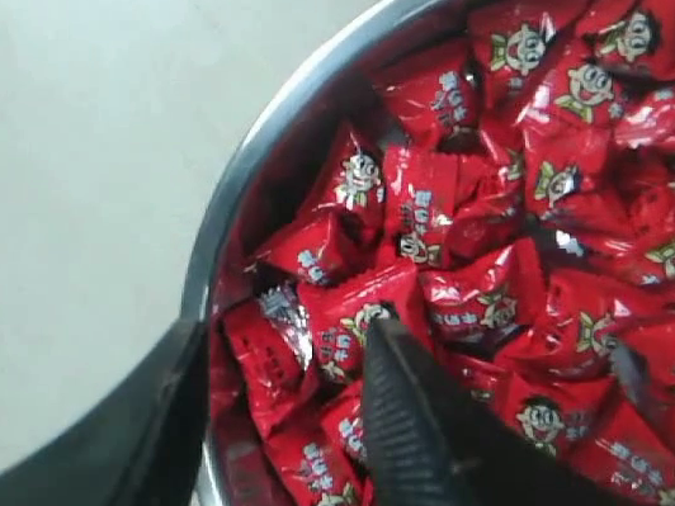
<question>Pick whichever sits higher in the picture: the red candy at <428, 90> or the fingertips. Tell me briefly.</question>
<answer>In the picture, the red candy at <428, 90> appears higher than the fingertips.</answer>
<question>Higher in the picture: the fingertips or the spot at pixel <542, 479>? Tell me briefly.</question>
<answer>In the picture, the fingertips appear higher than the spot at pixel <542, 479>.</answer>
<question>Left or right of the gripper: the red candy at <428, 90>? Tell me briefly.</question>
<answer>right</answer>
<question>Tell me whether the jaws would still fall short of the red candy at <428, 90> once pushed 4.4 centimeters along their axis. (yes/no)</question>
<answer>yes</answer>
